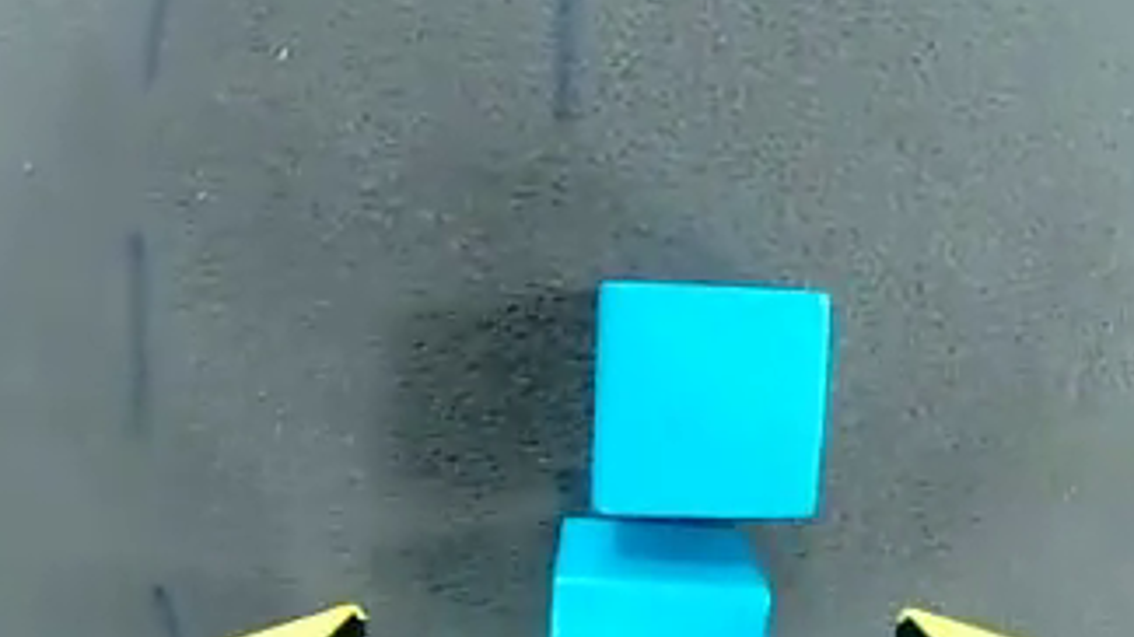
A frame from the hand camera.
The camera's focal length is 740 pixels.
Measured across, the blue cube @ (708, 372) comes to 0.030 m.
